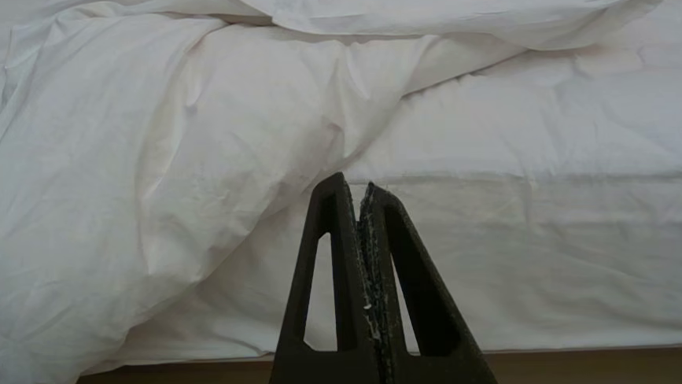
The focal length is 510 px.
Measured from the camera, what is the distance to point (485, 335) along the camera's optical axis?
1.818ft

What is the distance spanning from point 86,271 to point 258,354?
235mm

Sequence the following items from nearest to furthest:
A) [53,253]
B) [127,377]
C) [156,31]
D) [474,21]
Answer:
[53,253] < [156,31] < [474,21] < [127,377]

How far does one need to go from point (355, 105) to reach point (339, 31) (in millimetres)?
74

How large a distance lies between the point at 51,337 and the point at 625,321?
56.1cm

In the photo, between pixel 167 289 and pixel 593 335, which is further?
pixel 593 335

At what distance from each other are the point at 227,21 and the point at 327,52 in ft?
0.408

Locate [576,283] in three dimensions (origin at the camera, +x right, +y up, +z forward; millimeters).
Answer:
(241, -95, 529)

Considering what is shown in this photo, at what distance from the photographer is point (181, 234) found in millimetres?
398

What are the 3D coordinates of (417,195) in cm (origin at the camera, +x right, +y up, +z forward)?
(6.9, -0.4, 47.8)

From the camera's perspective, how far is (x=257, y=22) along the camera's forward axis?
0.522 m

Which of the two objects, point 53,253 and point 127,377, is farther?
point 127,377

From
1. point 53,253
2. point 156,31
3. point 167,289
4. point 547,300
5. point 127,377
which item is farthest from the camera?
point 127,377

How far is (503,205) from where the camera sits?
0.482m

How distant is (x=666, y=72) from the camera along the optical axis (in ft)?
1.940

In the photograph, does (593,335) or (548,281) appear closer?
(548,281)

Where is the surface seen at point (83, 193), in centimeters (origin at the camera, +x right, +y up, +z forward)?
(-19.4, -0.2, 37.5)

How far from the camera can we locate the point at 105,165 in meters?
0.383

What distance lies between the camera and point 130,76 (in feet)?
1.356

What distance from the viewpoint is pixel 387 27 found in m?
0.477

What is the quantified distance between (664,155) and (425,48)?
0.792ft

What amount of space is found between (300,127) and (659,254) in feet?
1.233

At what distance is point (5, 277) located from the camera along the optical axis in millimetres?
357
